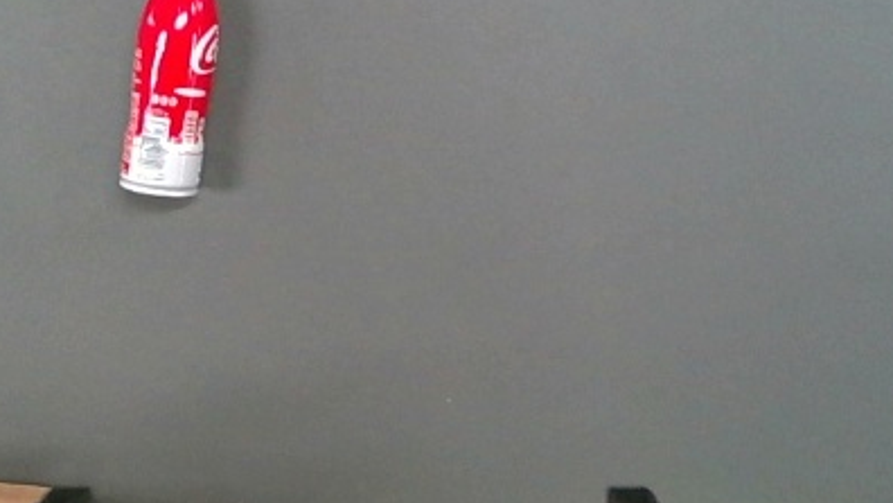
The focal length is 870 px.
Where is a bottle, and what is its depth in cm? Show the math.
Location: (177, 41)
Edge pixels: (135, 46), (216, 56)
Apparent size = √((216 − 135)² + (56 − 46)²) = 82 px
Physical size ≈ 5.2 cm
Distance from the camera = focal length × physical size ÷ apparent size = 870 × 5.2 ÷ 82 = 55.2 cm
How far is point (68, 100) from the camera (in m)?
0.608
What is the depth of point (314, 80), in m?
0.613
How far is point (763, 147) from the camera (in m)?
0.625
